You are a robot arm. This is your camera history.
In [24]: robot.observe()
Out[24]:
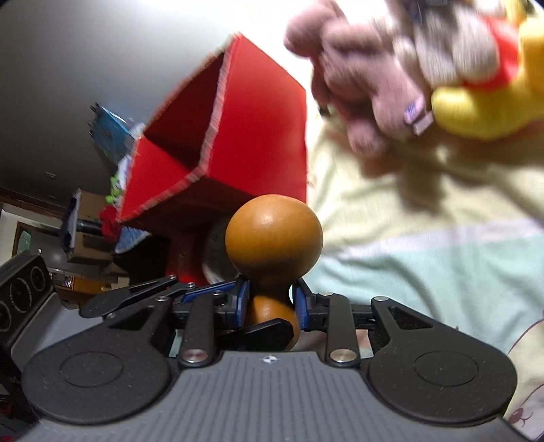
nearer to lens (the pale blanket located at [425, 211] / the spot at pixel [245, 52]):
pale blanket located at [425, 211]
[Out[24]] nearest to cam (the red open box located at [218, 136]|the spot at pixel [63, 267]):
red open box located at [218, 136]
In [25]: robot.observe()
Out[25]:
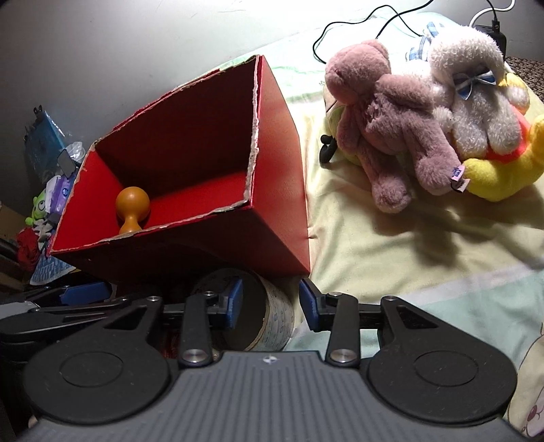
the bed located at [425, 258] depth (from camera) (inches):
7.7
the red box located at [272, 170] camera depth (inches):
6.9
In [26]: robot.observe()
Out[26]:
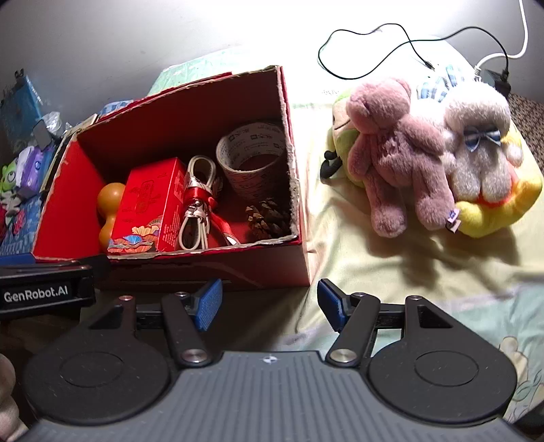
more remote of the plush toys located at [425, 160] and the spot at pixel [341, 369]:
plush toys located at [425, 160]
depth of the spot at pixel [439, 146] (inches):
6.9
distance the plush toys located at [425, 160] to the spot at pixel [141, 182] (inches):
12.7
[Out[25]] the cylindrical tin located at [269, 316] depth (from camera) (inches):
6.7
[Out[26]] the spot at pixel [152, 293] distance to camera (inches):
10.7
